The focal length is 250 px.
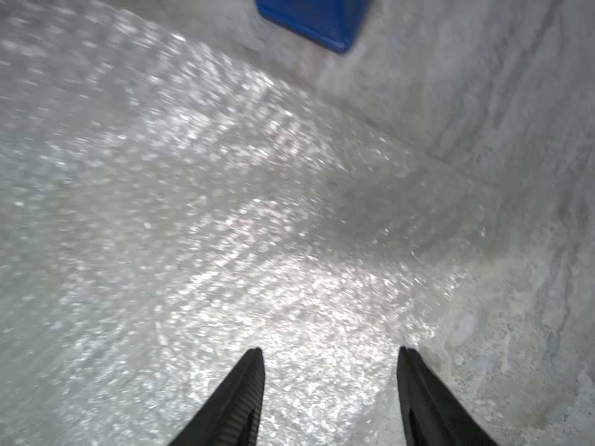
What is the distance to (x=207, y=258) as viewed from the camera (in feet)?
0.584

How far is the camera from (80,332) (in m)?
0.197

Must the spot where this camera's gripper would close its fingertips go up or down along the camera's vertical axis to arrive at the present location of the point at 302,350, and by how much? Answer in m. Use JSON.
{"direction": "down", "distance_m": 0.033}

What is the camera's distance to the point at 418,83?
0.492 feet

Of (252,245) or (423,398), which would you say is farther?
(252,245)

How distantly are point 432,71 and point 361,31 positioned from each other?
0.050m

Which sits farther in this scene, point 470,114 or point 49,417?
point 49,417

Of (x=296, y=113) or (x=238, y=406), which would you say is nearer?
(x=238, y=406)

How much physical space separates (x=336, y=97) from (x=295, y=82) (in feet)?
0.091

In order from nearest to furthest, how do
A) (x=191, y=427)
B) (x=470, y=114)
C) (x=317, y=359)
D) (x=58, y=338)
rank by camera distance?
(x=191, y=427) < (x=470, y=114) < (x=317, y=359) < (x=58, y=338)

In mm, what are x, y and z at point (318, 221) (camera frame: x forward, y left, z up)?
(165, -15, 1)

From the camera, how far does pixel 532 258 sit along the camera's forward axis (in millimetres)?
150

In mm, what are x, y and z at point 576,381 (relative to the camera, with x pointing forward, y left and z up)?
(151, -189, -101)

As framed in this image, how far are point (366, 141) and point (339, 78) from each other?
4.0 centimetres

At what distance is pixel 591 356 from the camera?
5.84 inches

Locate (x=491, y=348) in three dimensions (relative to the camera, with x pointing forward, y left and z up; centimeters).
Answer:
(15.8, -13.2, -8.0)

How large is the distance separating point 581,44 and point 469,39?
0.069 m

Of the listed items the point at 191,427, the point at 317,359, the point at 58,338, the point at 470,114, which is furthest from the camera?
the point at 58,338

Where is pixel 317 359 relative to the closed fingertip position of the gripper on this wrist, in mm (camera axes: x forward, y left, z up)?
(79, -4, -39)

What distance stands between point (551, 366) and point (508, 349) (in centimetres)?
3.1

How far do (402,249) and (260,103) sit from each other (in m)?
0.128

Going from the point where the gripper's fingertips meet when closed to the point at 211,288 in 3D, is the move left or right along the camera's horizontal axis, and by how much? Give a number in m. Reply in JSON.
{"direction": "left", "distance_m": 0.068}

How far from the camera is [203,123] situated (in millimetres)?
170

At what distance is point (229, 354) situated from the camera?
18.3cm

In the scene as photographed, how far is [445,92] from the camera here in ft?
0.487

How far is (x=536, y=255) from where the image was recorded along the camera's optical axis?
0.491 feet

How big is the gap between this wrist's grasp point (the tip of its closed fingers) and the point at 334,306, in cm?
7.6
